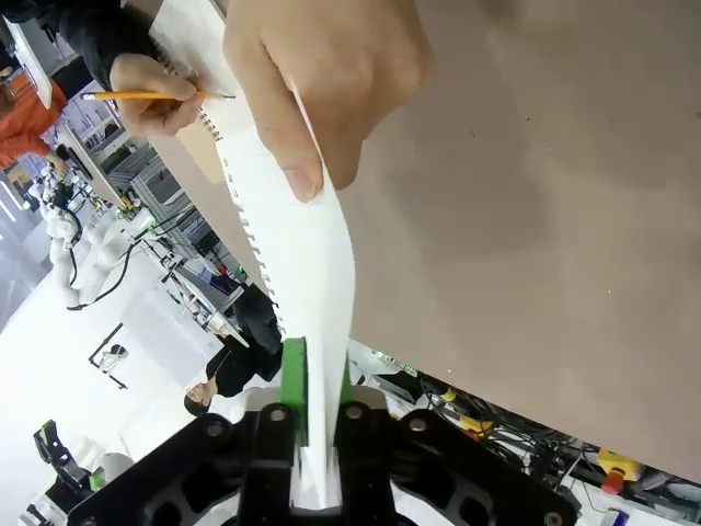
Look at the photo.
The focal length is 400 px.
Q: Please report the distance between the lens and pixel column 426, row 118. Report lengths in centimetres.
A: Maybe 22.2 centimetres.
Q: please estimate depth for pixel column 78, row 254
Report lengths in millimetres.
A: About 1950 millimetres from the camera.
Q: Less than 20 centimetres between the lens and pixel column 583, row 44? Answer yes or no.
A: Yes.
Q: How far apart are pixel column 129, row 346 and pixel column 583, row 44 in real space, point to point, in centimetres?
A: It comes to 272.7 centimetres.
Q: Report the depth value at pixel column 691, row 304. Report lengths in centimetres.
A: Close to 17.1 centimetres.
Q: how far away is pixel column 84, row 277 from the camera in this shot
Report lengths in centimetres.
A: Approximately 190.4 centimetres.
